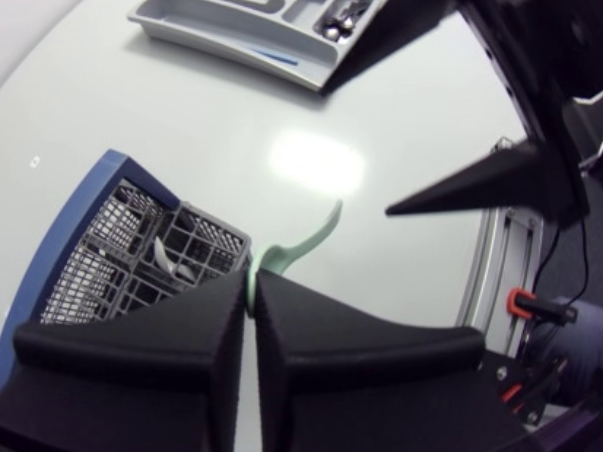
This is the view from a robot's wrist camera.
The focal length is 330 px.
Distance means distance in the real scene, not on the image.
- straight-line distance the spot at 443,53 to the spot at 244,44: 34.0 centimetres
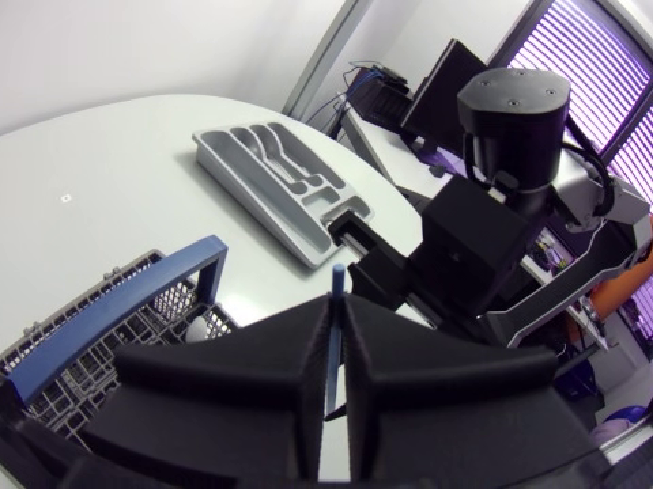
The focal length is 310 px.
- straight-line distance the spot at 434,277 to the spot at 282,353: 12.5 centimetres
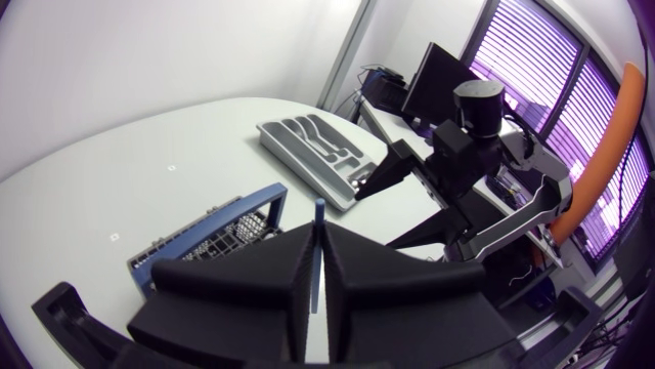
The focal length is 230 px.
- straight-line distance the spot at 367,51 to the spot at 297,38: 86.7 centimetres
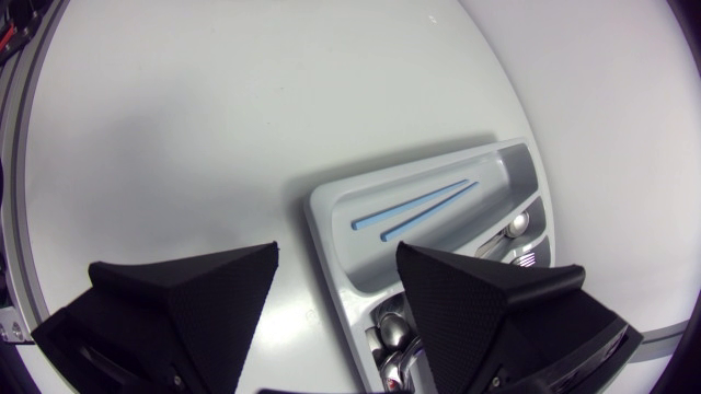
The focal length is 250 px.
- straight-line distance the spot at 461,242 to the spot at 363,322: 12.0 centimetres
